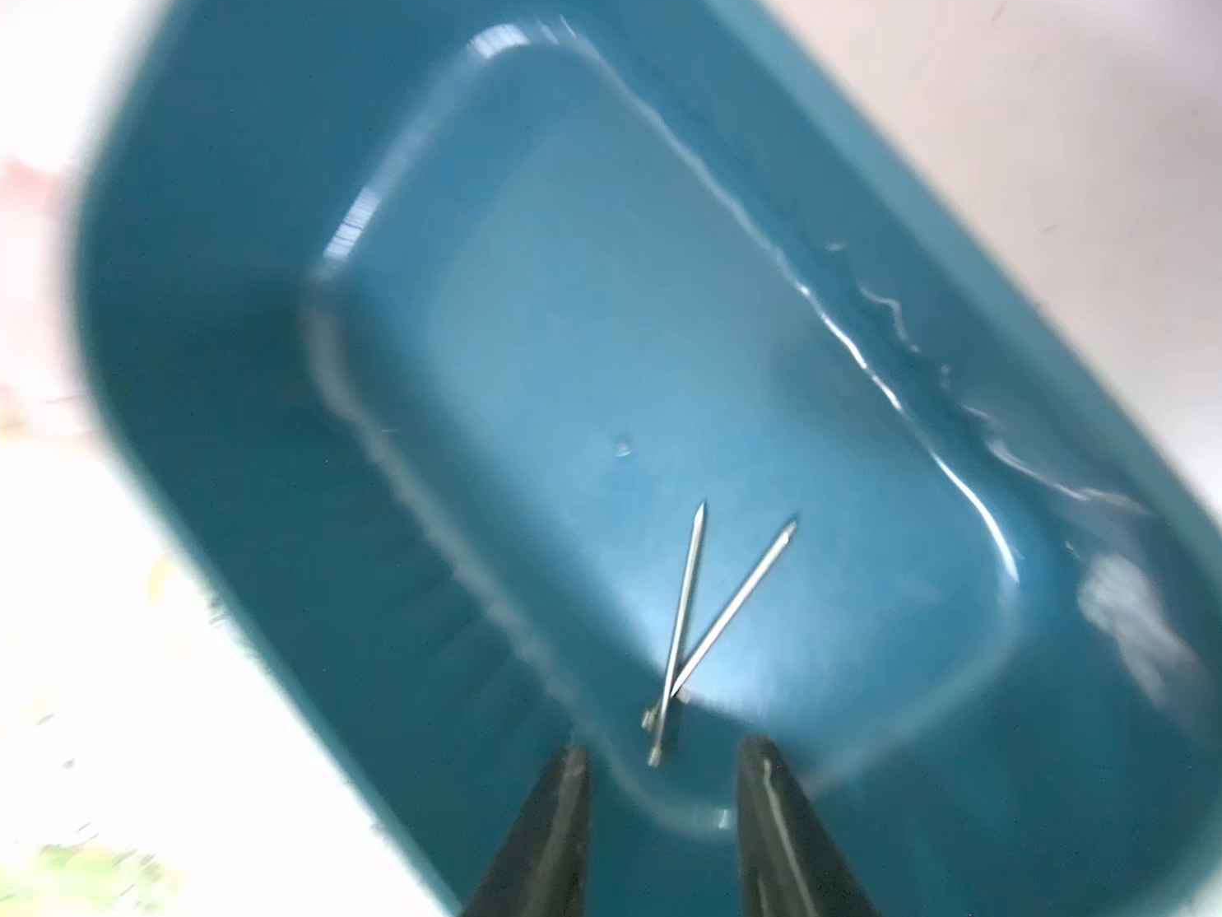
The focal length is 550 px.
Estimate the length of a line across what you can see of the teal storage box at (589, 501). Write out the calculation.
True size: about 16.6 cm
Endpoints: (286, 692), (984, 254)
Apparent size = sqrt((984 - 286)^2 + (692 - 254)^2) = 824 px
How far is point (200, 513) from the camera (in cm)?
13.8
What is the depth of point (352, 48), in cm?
14.1
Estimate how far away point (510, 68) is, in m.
0.160
